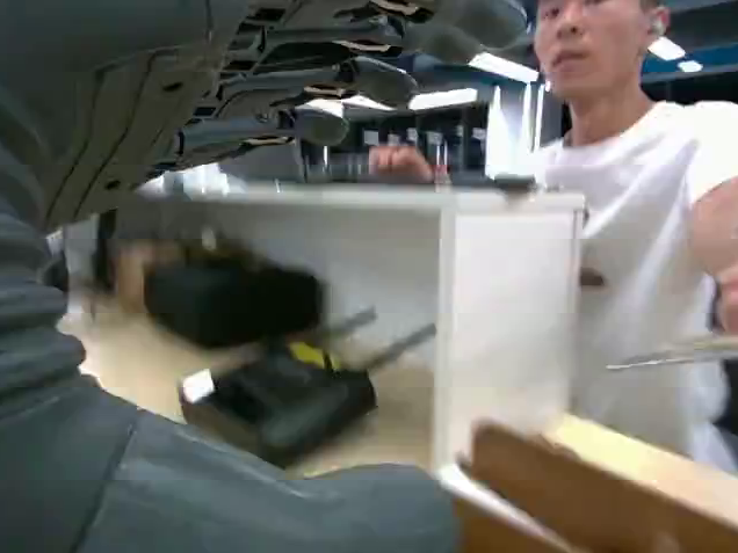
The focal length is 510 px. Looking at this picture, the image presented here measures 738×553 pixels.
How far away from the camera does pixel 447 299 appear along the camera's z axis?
16.14 inches

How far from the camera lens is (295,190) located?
1.886 ft

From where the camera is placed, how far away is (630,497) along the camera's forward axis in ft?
0.621

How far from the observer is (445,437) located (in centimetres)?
42.6

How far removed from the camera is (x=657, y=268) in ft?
2.149

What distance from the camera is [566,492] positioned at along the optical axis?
208 millimetres

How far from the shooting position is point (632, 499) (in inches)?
7.44

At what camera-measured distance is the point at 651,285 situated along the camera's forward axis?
0.662m
